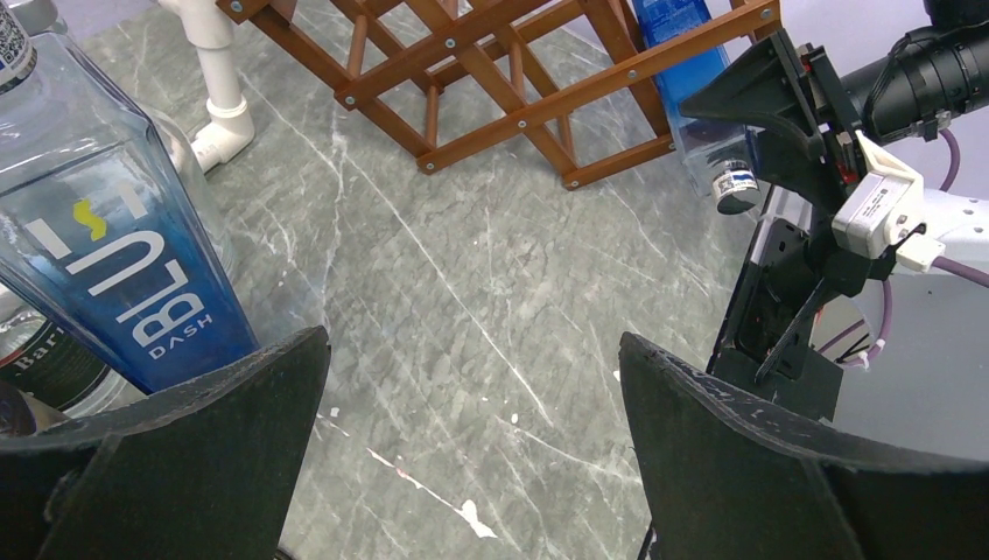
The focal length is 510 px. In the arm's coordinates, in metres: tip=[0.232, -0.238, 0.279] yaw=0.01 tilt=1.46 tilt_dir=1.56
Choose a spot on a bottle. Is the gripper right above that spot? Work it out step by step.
Bottle: pixel (712, 142)
Spot straight below the gripper: (413, 498)
Error right in the image: about 0.205 m
Error up in the image: about 0.251 m
Image right, in the arm's axes = (cos(yaw), sin(yaw)) = (cos(0.01), sin(0.01)) = (1.000, 0.010)
Image up, in the arm's axes = (-sin(yaw), cos(yaw)) = (-0.010, 1.000)
Move = error right * image right + error up * image up = 0.205 * (1.000, 0.010) + 0.251 * (-0.010, 1.000) = (0.202, 0.253) m
Goal = tip + move = (0.232, -0.238) + (0.202, 0.253) = (0.434, 0.015) m
Length of the move = sqrt(0.202^2 + 0.253^2) = 0.324 m
Lined up (within 0.02 m)? 0.324 >= 0.02, so no
